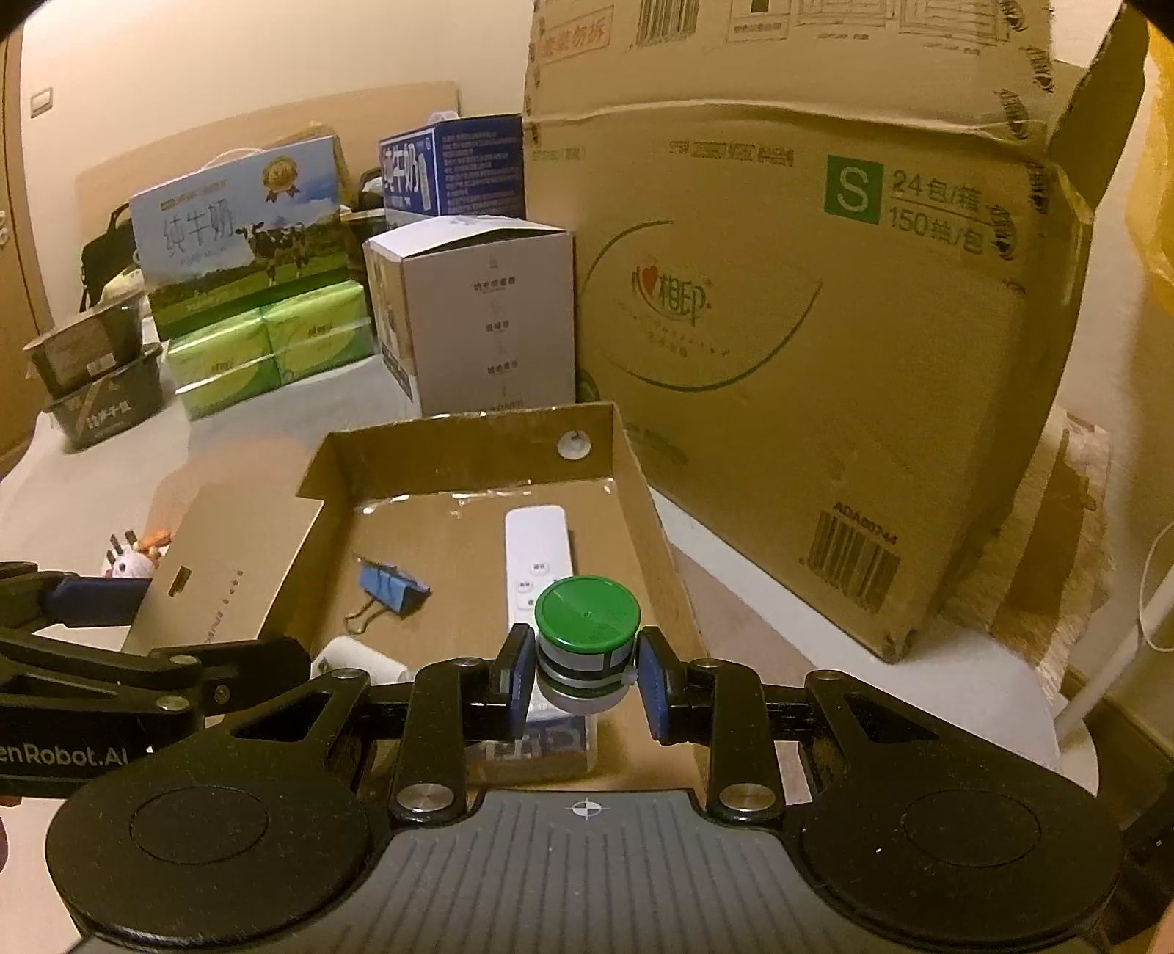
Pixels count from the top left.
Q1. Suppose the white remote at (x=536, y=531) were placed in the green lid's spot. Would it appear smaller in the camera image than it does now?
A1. no

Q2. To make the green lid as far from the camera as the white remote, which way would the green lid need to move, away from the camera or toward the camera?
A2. away from the camera

